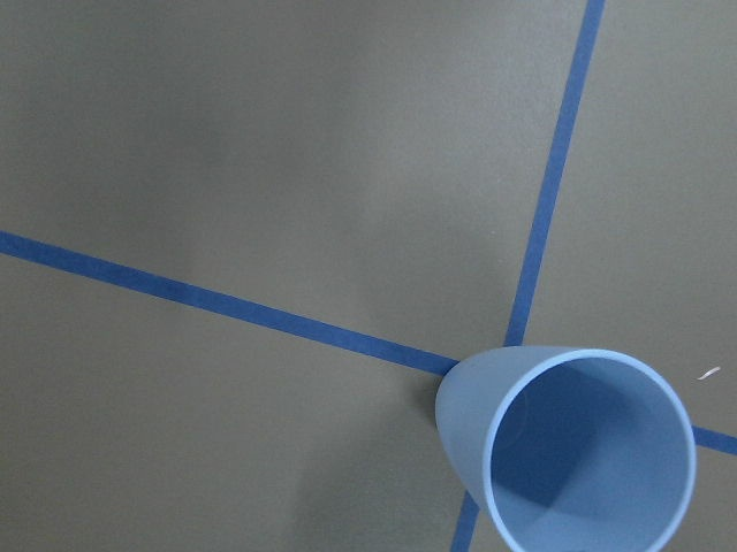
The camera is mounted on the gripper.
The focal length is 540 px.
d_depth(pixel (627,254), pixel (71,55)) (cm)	4.1
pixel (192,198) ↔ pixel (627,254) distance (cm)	23.4
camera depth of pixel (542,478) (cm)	24.7
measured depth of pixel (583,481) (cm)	23.0
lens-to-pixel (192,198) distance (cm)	26.4
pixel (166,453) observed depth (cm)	25.8
